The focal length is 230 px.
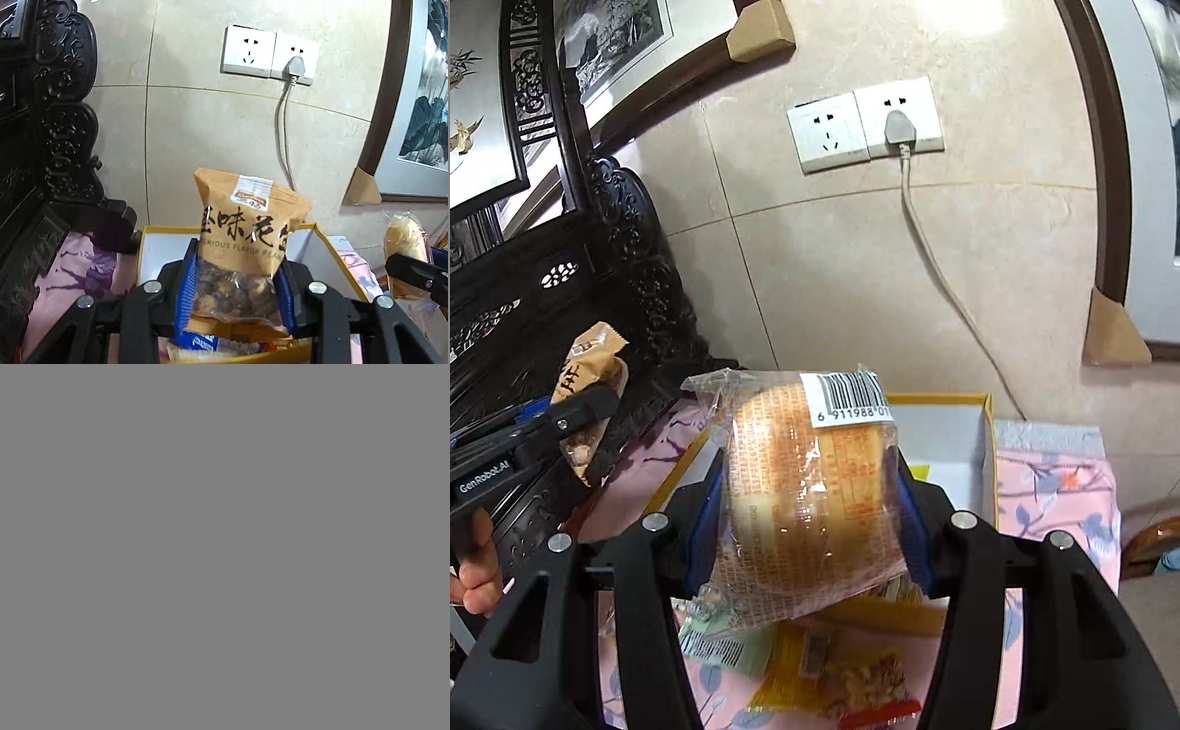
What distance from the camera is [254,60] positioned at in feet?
1.180

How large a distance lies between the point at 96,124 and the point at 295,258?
46.8 cm

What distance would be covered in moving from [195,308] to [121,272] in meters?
0.372

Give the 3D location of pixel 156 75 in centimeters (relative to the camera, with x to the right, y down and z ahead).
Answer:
(-12.0, -18.8, 36.3)

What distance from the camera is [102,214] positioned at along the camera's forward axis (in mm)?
392

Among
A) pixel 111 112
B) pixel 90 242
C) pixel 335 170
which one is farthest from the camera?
pixel 335 170

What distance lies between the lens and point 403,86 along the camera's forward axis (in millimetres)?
348

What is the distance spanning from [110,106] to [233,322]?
0.416 metres

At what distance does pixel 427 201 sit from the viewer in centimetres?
53.9

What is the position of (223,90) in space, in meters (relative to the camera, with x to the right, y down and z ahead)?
(-0.003, -0.163, 0.388)

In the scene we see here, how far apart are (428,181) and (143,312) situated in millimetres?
786

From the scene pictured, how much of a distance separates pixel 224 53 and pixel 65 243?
50.1 centimetres

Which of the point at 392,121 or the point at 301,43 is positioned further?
the point at 392,121

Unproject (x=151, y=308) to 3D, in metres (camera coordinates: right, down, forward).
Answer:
(-0.026, 0.044, 0.068)

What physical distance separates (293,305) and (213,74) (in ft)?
1.259

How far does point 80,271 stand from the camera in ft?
1.198

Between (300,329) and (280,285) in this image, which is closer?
(300,329)

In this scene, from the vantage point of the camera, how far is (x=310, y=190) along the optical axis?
0.509 metres

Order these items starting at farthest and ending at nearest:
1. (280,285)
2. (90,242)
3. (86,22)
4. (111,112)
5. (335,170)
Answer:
(335,170) > (90,242) > (111,112) > (86,22) > (280,285)

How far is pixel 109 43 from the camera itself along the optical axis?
322mm

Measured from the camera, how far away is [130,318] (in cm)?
6.0

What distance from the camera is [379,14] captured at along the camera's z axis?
310 millimetres

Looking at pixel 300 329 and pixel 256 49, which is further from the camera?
pixel 256 49
